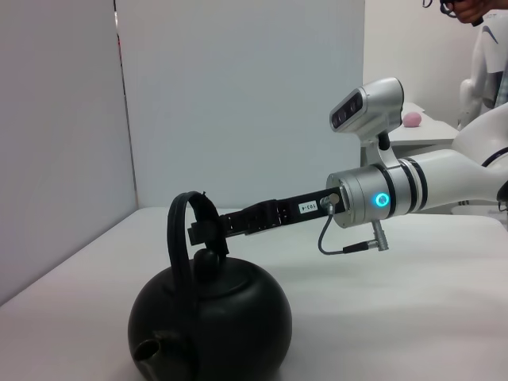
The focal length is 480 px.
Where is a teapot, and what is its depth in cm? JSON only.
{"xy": [210, 319], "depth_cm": 34.9}
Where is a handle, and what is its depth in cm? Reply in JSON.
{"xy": [205, 212], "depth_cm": 42.5}
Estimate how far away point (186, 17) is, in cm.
78.3
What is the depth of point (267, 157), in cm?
82.4
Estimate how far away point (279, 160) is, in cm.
82.2
